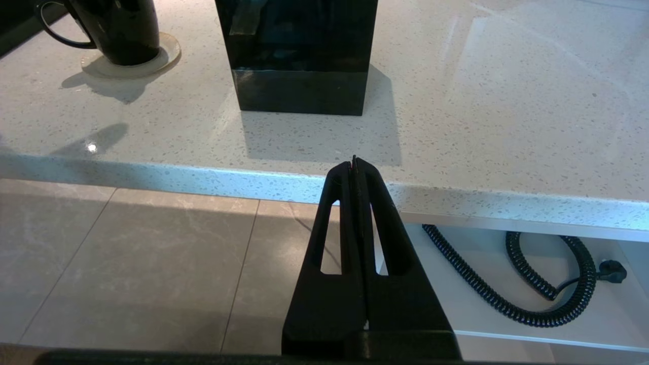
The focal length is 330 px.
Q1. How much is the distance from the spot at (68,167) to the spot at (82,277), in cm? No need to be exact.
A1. Approximately 107 cm

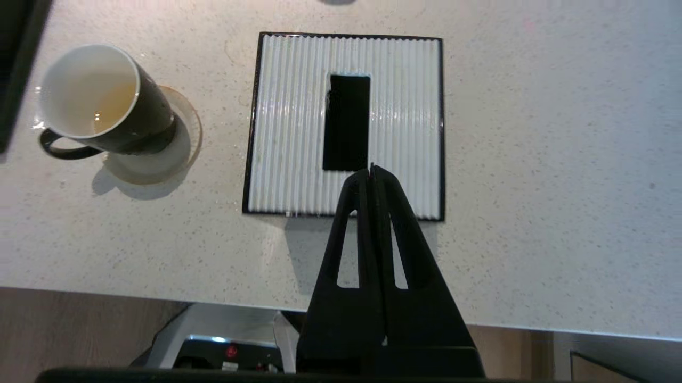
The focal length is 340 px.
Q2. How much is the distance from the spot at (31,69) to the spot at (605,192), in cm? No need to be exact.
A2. Approximately 68 cm

